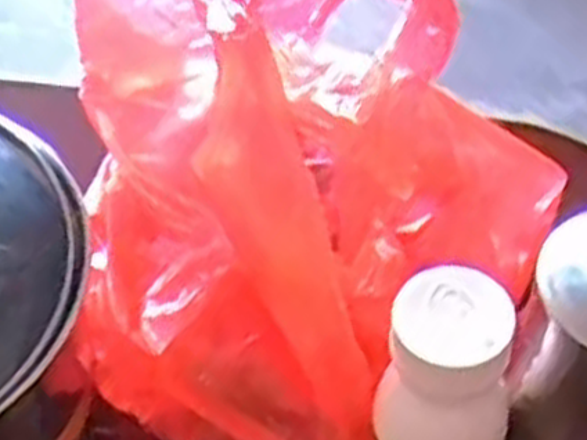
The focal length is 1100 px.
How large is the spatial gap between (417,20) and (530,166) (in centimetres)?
9.9

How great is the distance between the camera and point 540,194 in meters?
0.491

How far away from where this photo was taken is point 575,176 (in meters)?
0.518

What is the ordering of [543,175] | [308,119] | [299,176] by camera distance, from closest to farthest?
1. [299,176]
2. [308,119]
3. [543,175]

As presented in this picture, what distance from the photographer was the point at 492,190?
476 millimetres

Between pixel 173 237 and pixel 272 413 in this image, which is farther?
pixel 173 237

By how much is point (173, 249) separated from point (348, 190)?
8.5 cm

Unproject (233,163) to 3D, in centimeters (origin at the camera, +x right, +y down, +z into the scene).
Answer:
(-2.2, -2.1, 40.9)

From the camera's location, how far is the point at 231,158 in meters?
0.410

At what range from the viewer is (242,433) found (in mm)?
427

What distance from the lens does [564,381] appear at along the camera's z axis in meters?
0.393

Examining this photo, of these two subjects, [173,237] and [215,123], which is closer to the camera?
[215,123]

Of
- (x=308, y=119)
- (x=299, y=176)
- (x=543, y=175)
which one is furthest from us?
(x=543, y=175)

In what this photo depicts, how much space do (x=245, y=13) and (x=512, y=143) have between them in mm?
160

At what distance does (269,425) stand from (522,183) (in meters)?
0.161

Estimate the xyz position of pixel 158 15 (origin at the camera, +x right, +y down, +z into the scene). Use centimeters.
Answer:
(-6.2, -9.5, 52.3)

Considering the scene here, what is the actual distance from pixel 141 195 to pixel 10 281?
91 mm

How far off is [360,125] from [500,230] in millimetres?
84

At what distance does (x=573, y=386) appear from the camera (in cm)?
39.3

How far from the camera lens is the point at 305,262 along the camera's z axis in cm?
40.0

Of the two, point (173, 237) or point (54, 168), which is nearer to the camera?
point (54, 168)

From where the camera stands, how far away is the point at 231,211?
1.351ft

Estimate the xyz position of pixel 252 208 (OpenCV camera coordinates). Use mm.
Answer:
(-15, -4, 407)
